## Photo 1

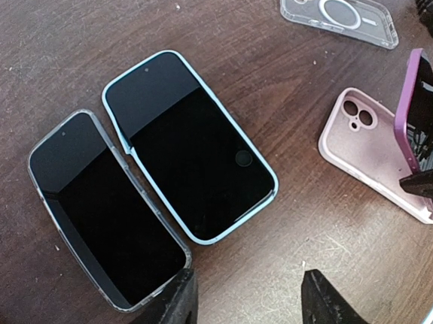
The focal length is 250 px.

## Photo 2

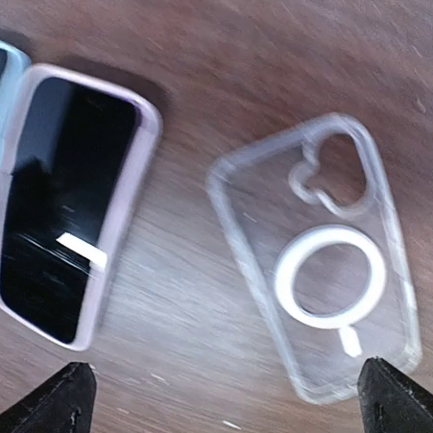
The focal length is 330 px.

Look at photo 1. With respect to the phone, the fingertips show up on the right side of the frame.
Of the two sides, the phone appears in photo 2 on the left.
